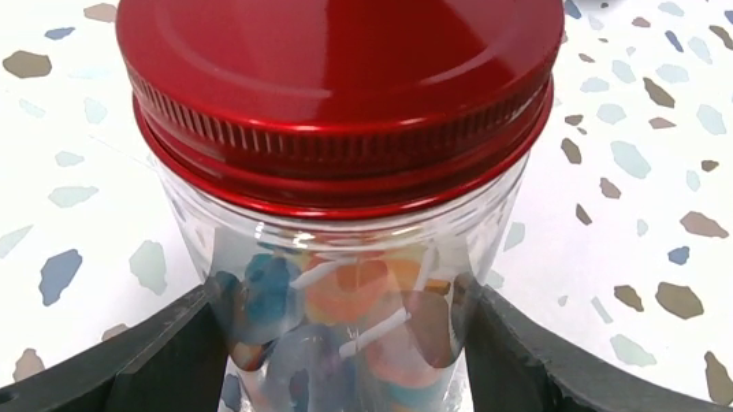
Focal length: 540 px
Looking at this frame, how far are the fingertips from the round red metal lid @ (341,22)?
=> 4 inches.
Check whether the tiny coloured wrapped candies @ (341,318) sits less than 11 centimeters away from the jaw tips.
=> Yes.
